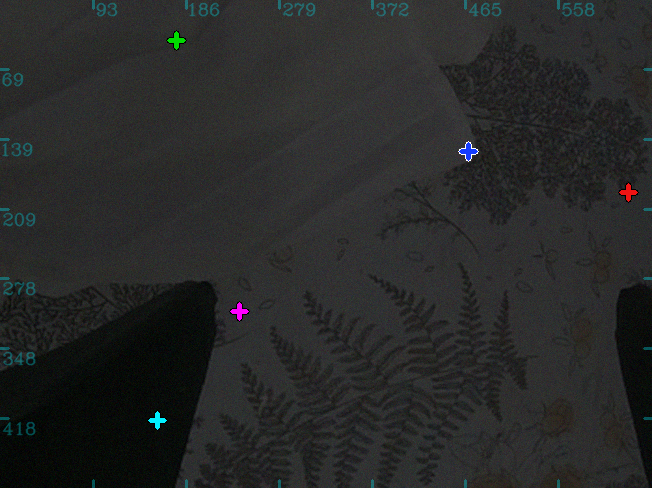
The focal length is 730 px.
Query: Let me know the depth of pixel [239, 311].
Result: 29.3 cm
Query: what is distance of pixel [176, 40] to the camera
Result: 24.7 cm
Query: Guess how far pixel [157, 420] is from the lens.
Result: 12.6 cm
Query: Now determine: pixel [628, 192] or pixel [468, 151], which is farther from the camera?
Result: pixel [628, 192]
